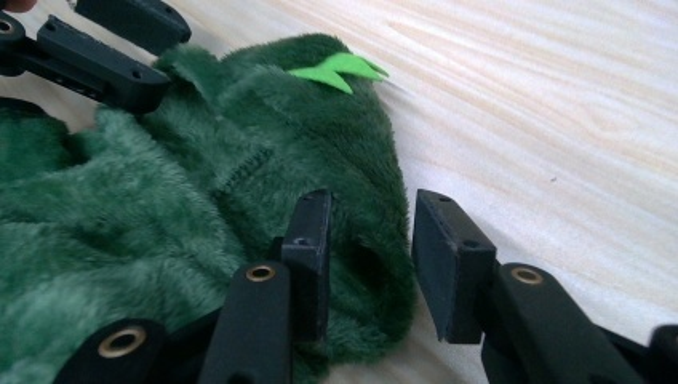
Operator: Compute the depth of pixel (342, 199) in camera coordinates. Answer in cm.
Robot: 8.7 cm
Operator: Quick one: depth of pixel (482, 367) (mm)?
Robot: 104 mm
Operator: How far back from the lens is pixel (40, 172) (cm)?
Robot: 10.4 cm
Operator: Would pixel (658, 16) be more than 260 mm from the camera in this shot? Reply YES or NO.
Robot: NO
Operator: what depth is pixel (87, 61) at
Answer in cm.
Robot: 12.0 cm
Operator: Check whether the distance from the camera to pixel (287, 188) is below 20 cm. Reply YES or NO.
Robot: YES
